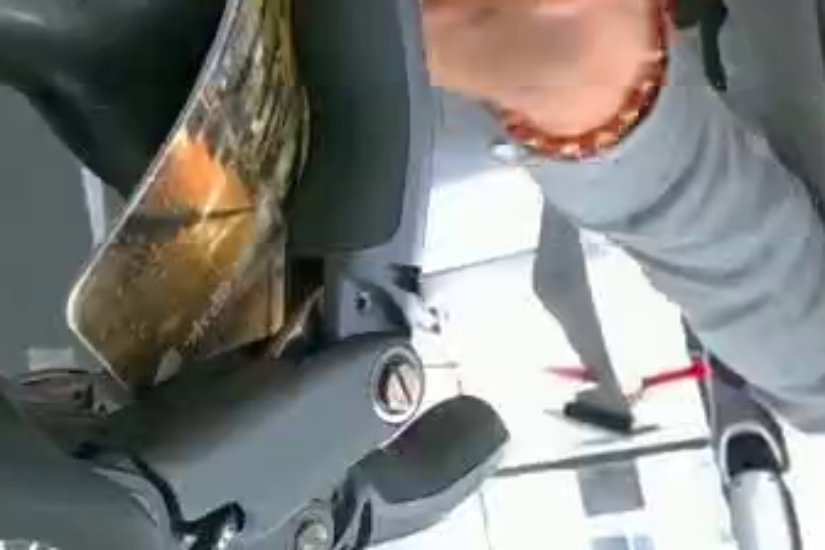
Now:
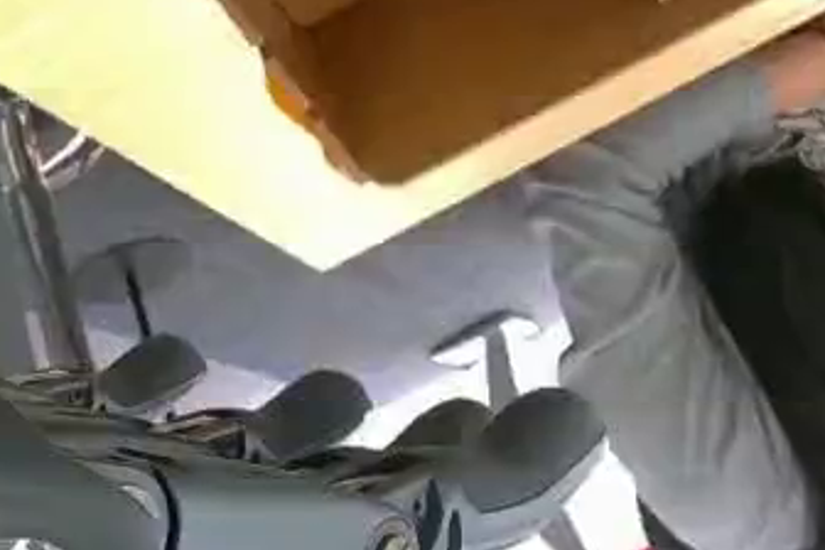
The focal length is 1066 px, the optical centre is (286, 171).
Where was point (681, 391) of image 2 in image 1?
[814, 203]
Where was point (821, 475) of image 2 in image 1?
out of view
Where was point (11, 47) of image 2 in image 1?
out of view
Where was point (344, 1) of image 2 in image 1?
out of view
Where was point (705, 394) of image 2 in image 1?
out of view
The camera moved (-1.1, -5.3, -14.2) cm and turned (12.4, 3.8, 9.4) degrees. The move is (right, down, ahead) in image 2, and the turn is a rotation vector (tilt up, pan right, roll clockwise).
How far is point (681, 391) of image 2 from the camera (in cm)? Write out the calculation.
Same point in image 1: (814, 203)
Lens distortion: small
With the camera's turn undone = (814, 203) rotated by (-12.4, -3.8, -9.4) degrees = (756, 352)
Shift in x = 756 − 681 = 75 px
Pixels from centre = 756 − 286 = 470 px
Depth = (focal length × move right − pixels from centre × move ahead) ÷ shift = (1066 × (-1.1) − 470 × (-14.2)) ÷ 75 = (-1172.6 − (-6674)) ÷ 75 = 5501.4 ÷ 75 = 73.4 cm
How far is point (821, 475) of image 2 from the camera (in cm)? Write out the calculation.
Same point in image 1: out of view, so can't triangulate
Estimated depth ≈ 73.0 cm
